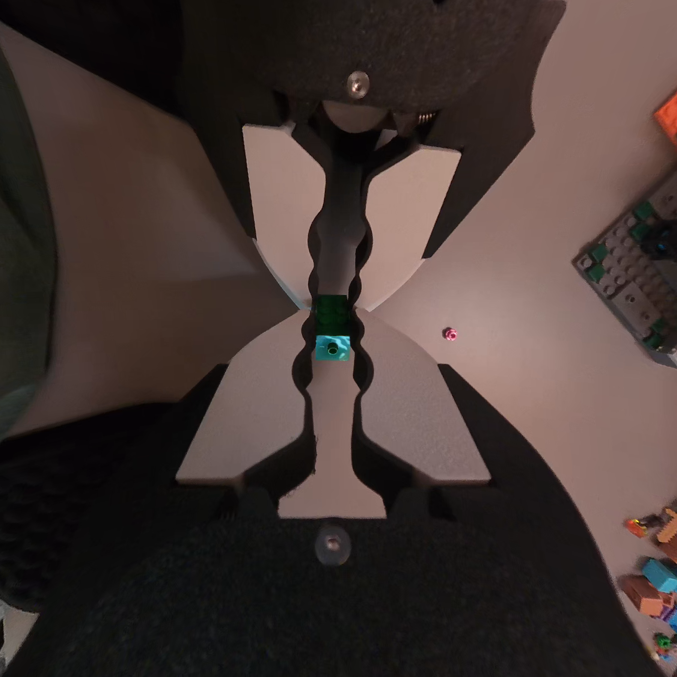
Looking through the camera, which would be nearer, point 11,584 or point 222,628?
point 222,628

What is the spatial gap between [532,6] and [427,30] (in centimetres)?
2.2

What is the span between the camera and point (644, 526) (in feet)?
0.776

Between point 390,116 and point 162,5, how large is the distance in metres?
0.120

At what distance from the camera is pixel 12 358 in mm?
155

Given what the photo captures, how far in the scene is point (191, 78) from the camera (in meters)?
0.080

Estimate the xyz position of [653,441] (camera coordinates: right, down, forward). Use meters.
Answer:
(0.226, 0.074, 0.224)

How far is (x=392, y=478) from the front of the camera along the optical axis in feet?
0.227

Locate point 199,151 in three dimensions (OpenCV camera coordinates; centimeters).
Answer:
(-7.7, -10.2, 16.2)

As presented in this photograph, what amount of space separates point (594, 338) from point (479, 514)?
204mm

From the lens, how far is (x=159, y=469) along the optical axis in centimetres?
6.5

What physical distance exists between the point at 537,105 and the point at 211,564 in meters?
0.241

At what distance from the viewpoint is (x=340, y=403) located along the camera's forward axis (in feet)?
0.667

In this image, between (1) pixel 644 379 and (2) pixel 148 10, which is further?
(1) pixel 644 379

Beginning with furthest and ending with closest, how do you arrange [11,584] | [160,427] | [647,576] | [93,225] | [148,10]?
[647,576] > [11,584] > [93,225] > [148,10] > [160,427]

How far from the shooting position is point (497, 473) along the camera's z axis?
6.6 cm

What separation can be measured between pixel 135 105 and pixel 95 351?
0.464ft

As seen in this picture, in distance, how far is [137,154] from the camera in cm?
16.1

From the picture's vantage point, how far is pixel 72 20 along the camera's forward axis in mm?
131

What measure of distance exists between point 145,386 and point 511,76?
0.226 m

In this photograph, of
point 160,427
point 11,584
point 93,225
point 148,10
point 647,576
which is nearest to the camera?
point 160,427

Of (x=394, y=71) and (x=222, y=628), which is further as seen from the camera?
(x=394, y=71)

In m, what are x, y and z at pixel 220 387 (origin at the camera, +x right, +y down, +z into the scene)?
(-0.034, 0.014, 0.086)
